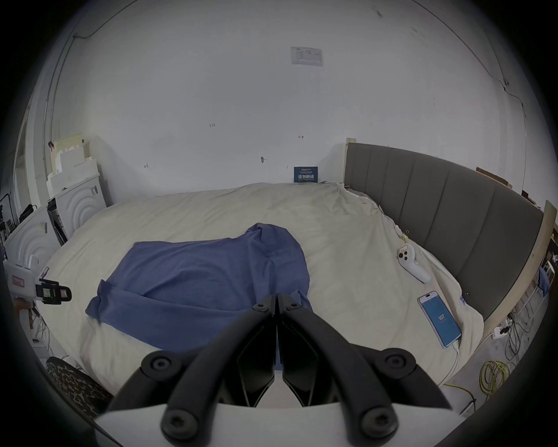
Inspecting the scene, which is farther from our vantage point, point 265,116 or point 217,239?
point 265,116

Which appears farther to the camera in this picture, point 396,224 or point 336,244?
point 396,224

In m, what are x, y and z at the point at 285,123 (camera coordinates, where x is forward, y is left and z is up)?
(0.989, -0.041, 0.682)

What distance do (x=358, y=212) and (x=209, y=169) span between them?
1.03 metres

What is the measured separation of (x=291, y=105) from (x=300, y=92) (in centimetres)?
11.8

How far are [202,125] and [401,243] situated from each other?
4.286 ft

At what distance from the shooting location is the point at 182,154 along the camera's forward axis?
1.03 metres

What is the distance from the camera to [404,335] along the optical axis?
219 mm

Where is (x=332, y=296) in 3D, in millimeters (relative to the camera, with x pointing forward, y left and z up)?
(334, -118, -162)

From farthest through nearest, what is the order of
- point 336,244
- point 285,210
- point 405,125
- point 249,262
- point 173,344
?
point 405,125 → point 285,210 → point 336,244 → point 249,262 → point 173,344

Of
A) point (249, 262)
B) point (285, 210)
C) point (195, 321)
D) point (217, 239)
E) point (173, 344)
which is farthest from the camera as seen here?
point (285, 210)

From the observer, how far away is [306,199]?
31.87 inches

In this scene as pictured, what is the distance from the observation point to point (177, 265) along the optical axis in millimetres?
414

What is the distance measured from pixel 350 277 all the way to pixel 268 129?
102.9 centimetres

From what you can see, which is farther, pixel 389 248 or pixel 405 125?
pixel 405 125

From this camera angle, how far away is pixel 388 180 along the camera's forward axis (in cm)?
59.4

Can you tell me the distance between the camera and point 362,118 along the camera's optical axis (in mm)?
964

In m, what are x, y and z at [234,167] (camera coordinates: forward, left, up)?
(1.111, 0.321, 0.407)

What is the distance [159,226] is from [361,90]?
1530 millimetres

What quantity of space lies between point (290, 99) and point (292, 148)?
1.150 feet

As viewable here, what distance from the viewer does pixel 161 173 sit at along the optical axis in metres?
1.07

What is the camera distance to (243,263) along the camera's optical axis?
1.392ft

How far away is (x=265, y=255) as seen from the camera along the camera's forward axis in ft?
1.45
